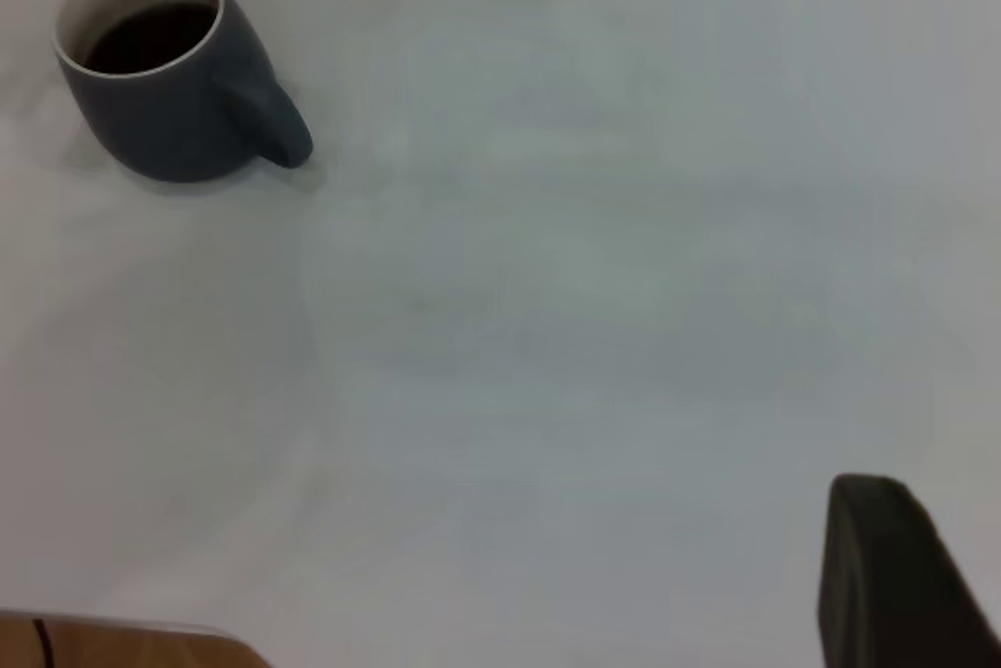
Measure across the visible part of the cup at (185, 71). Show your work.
Actual span ≈ 9.3 cm
Edge pixels: (90, 124), (255, 34)
Span in pixels = √((255 − 90)² + (124 − 34)²) = 188 px
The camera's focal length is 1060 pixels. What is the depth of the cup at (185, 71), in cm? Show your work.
Depth = focal length × actual span ÷ span in pixels = 1060 × 9.3 ÷ 188 = 52.4 cm
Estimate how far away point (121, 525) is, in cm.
47.3
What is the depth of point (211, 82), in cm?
51.4
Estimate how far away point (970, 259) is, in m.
0.545
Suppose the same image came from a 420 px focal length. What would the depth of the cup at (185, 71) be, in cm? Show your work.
Depth = focal length × actual span ÷ span in pixels = 420 × 9.3 ÷ 188 = 20.8 cm
